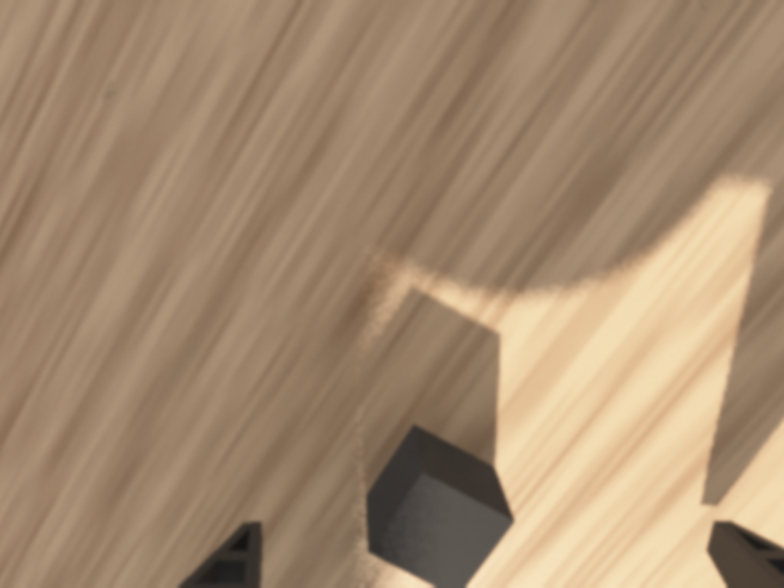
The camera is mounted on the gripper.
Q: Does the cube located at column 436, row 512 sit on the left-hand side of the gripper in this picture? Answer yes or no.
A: Yes
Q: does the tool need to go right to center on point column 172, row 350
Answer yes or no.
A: No
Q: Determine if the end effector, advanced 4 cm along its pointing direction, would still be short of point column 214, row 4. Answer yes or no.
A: No
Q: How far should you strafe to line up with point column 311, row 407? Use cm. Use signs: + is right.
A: -3.5
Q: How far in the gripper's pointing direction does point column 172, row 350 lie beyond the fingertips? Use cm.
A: 1.6
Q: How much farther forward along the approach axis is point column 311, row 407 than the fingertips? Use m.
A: 0.013
